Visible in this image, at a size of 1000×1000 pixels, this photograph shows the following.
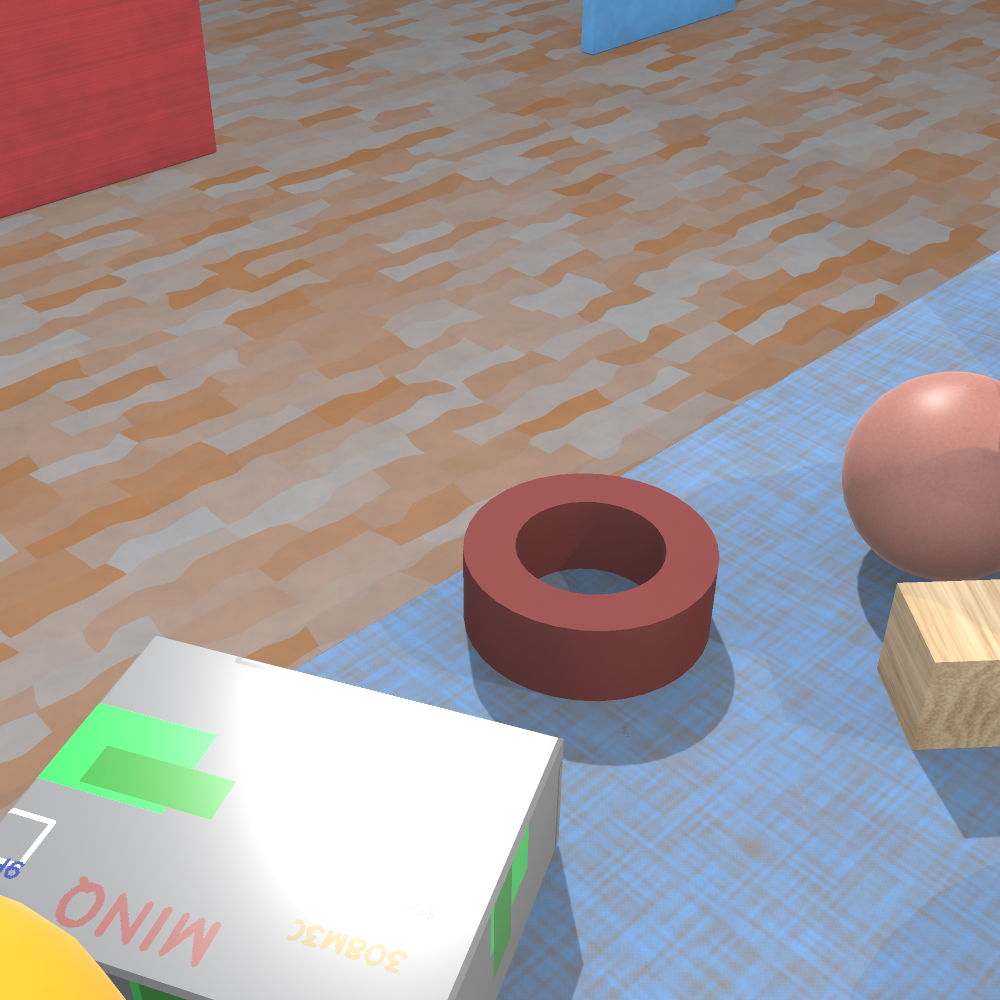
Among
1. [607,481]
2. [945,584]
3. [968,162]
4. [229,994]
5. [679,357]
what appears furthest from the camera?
[968,162]

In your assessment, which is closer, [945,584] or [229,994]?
[229,994]

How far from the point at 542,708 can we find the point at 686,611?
0.04 m

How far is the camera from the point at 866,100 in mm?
2944

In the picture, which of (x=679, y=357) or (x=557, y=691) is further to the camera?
(x=679, y=357)

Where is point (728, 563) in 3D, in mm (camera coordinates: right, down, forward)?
(53, 15, 309)

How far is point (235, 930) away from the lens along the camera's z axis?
0.20 metres

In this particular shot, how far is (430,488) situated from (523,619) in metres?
1.47

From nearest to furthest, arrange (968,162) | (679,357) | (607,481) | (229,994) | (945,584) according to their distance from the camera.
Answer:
(229,994) < (945,584) < (607,481) < (679,357) < (968,162)

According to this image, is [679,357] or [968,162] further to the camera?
[968,162]

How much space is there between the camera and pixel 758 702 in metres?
0.27

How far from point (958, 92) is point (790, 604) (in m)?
3.01

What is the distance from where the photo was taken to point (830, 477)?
33.8cm

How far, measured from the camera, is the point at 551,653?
0.875 feet

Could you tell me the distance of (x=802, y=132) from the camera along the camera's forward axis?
2.78 meters

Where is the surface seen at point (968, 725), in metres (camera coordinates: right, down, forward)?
(0.091, 0.044, 0.259)

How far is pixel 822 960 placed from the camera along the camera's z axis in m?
0.22

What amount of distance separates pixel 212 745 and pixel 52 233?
2308 millimetres

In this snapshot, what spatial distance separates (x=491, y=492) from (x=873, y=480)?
4.742ft

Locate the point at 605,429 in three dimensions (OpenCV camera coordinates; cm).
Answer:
(14.6, -9.8, 185.3)

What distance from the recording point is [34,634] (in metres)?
1.50

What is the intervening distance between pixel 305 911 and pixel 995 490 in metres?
0.16

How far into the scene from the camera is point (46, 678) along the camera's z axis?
56.76 inches
